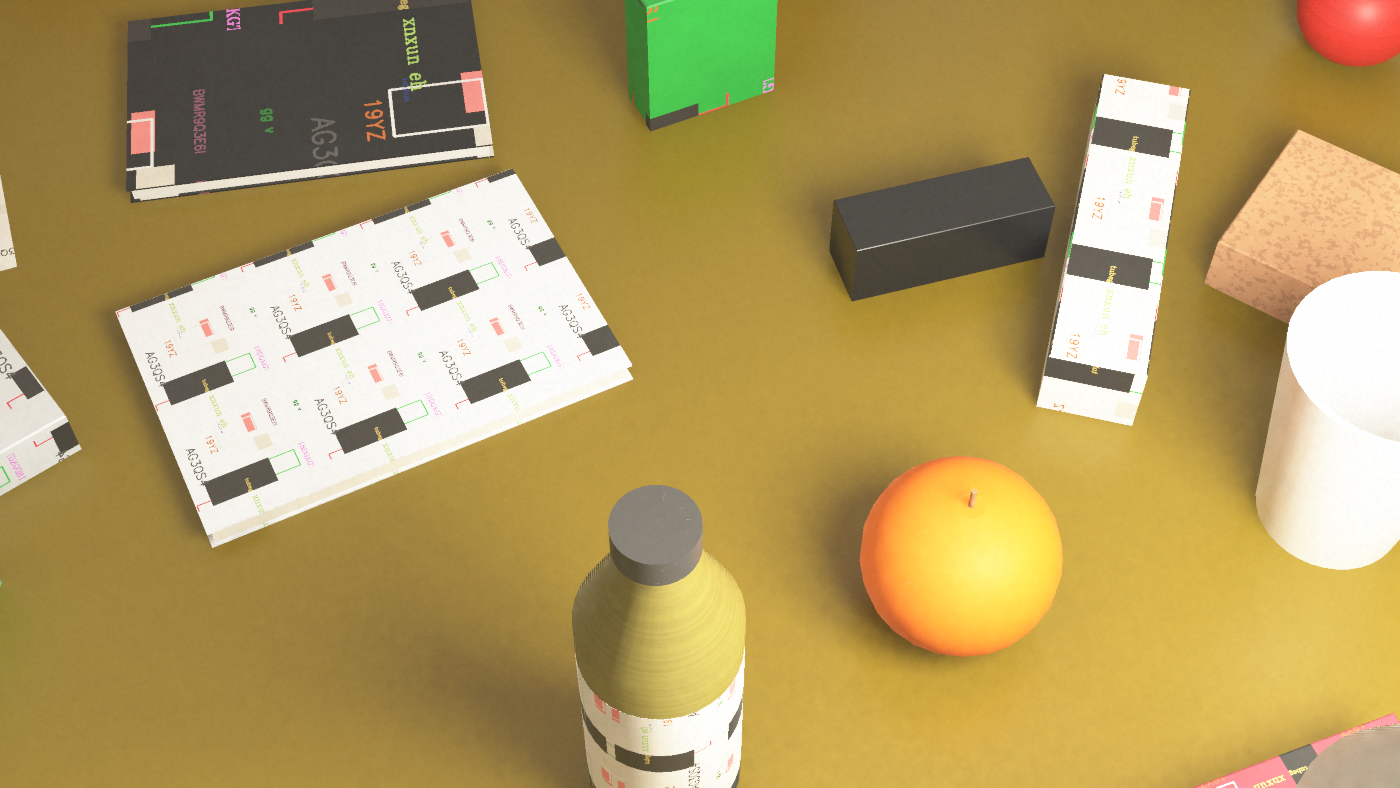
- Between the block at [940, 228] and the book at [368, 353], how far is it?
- Looks like 271 mm.
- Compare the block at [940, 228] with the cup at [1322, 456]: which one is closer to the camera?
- That would be the cup.
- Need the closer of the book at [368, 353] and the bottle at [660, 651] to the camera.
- The closer one is the bottle.
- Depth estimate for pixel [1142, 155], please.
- The camera is 895 mm from pixel [1142, 155].
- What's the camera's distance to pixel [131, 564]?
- About 805 mm from the camera.
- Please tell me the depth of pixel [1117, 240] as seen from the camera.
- The depth is 863 mm.
